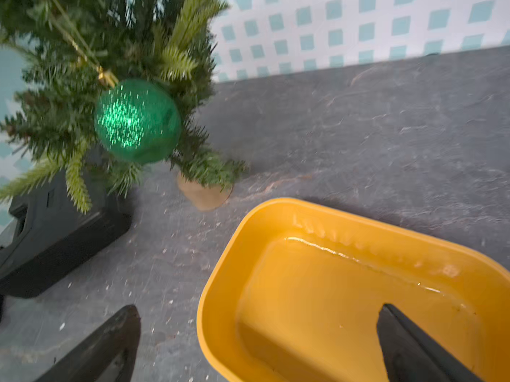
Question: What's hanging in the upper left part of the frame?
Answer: a shiny green bauble

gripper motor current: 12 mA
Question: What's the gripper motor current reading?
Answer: 12 mA

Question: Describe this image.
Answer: A wrist camera view of a grey stone-look surface with an empty yellow tray, a small artificial Christmas tree with a shiny green bauble, and a black object at the left, with dark gripper fingers at the bottom edge.

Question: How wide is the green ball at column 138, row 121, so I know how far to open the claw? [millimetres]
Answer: roughly 59 mm

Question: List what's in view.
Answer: A yellow tray, a small artificial tree, a green glittery bauble, a black object, a checkered backdrop and two gripper fingers.

